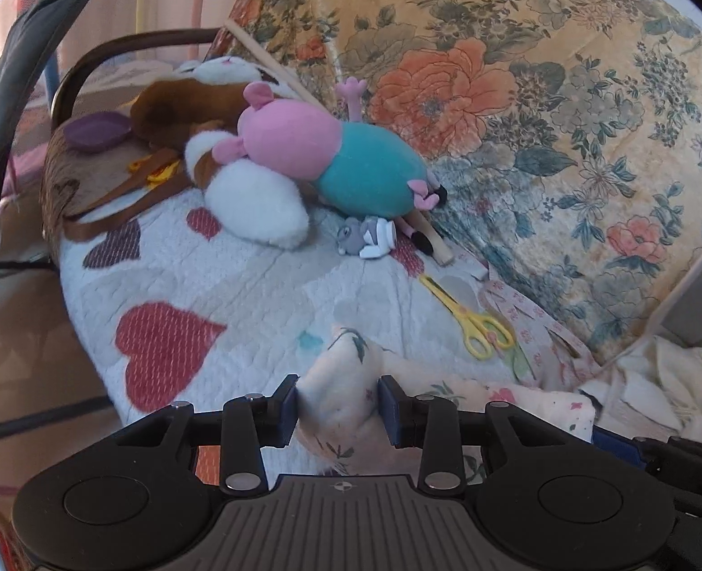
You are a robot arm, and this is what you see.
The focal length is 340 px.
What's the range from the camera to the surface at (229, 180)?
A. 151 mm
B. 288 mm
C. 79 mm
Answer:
B
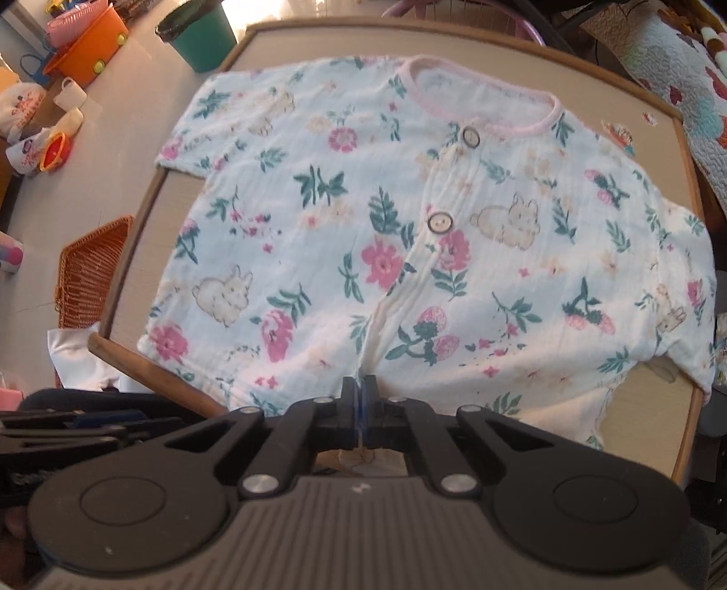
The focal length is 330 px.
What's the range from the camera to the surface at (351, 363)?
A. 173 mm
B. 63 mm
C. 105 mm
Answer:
A
